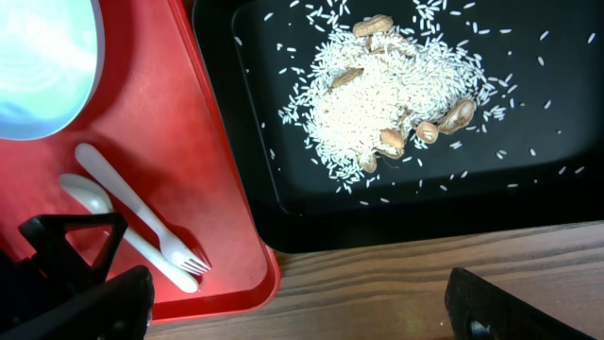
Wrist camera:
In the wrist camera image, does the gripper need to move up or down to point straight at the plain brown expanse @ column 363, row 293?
down
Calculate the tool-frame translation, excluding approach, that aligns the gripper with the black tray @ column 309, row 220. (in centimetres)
right: 0.7 centimeters, then down: 7.5 centimeters
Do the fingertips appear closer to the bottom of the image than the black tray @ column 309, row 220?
yes
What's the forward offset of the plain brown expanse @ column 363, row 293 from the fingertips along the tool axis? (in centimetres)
14.0 centimeters
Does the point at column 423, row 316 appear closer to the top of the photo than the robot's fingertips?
no
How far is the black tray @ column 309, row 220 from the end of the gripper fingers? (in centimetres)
16.3 centimeters
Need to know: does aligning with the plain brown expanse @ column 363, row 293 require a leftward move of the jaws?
no
